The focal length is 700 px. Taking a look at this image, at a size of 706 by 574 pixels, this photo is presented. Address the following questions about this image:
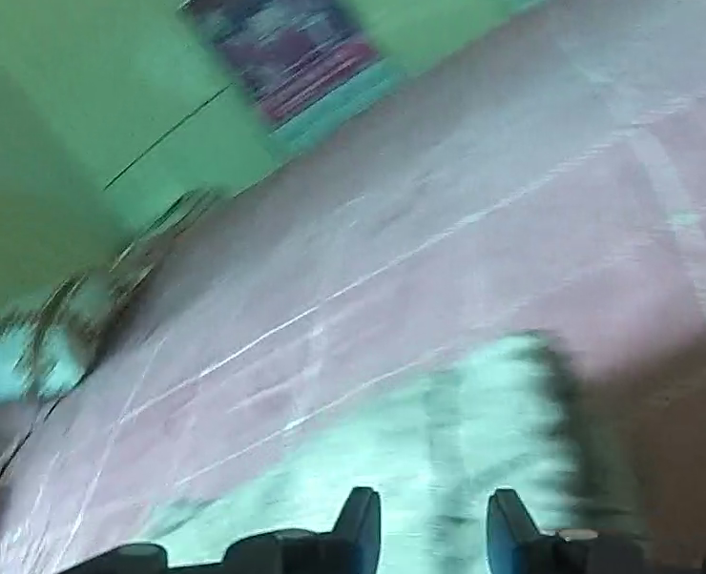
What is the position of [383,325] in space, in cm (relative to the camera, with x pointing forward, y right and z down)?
(53.8, 2.1, 2.8)

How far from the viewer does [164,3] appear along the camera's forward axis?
210.2cm

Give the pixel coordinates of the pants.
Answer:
(449, 434)

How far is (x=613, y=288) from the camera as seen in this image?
38.3cm

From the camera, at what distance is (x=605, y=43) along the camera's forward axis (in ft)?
2.569

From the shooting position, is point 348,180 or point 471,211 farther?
point 348,180

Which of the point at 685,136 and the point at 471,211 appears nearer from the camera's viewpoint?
the point at 685,136

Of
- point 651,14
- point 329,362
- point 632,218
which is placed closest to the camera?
point 632,218

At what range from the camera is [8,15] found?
2.200 m

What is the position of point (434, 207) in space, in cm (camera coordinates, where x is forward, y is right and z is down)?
(67.3, 7.3, -7.2)

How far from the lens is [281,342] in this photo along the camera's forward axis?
650 mm

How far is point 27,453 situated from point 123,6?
1.588 meters

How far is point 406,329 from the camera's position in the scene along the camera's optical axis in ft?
1.661

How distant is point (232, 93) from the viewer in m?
2.197

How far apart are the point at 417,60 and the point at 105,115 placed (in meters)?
1.017

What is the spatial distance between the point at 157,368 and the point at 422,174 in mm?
376

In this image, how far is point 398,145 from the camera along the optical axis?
0.971m

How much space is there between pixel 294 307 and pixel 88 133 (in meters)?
1.922
